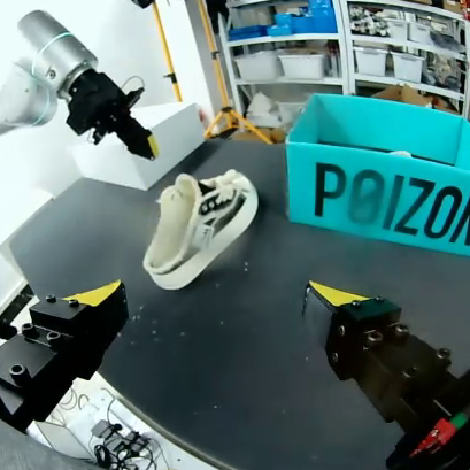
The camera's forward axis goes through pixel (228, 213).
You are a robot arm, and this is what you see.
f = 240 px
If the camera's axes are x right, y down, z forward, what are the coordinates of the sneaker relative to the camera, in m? (-0.017, 0.018, 0.367)
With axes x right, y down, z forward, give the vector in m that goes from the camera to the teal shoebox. (0.254, 0.004, 0.292)
